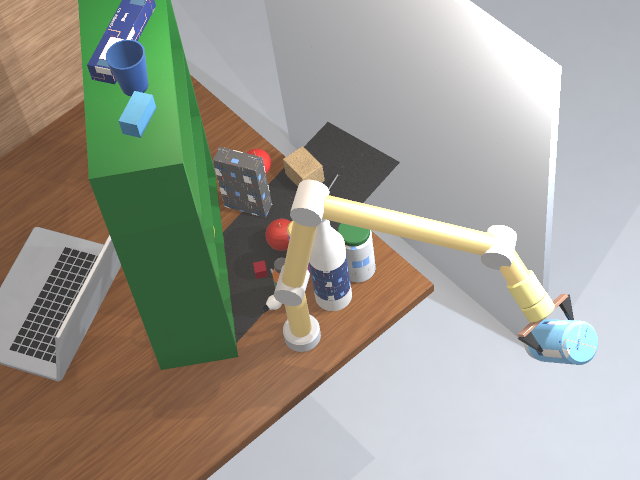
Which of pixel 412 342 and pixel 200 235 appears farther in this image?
pixel 412 342

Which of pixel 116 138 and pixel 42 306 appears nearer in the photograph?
pixel 116 138

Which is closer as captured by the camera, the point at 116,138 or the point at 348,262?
the point at 116,138

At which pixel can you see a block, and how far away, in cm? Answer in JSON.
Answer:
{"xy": [137, 114], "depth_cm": 245.9}

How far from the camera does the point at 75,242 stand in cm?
315.2

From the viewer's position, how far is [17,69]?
3.18 metres

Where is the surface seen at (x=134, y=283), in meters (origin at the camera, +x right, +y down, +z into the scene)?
(-0.340, 0.080, 2.703)

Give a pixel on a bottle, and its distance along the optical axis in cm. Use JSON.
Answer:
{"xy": [330, 269], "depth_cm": 288.0}

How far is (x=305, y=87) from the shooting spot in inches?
149.47

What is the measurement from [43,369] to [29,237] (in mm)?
333

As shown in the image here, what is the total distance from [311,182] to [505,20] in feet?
6.29

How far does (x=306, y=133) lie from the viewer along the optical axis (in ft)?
13.09

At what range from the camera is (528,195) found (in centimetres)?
318.9

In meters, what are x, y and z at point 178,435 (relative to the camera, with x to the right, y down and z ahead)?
(-0.276, 0.382, 2.882)

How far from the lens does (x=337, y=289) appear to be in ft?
9.66

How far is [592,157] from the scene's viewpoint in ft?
13.15

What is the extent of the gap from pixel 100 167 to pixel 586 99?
202.5 cm

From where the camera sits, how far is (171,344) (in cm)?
289.4

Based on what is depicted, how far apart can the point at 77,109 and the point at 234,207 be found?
0.48 m
